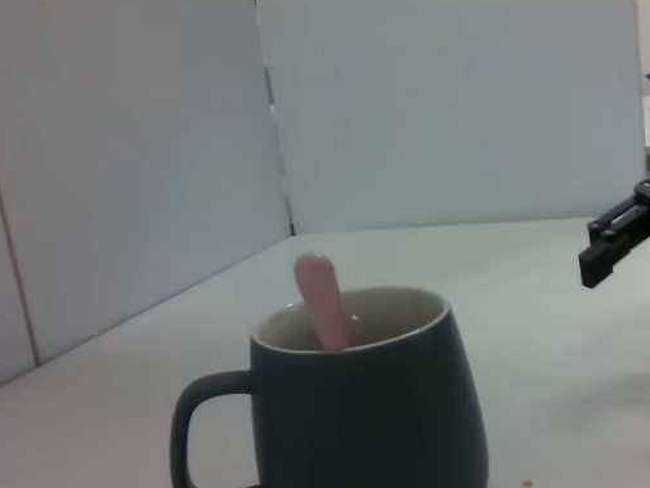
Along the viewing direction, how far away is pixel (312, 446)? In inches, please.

11.2 inches

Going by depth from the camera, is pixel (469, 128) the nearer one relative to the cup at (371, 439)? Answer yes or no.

no

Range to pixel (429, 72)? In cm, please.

81.2 centimetres

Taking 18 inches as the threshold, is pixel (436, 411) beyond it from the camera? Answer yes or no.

no

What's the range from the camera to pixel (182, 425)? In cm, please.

29.7 centimetres

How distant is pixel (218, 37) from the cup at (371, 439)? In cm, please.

59.3 centimetres

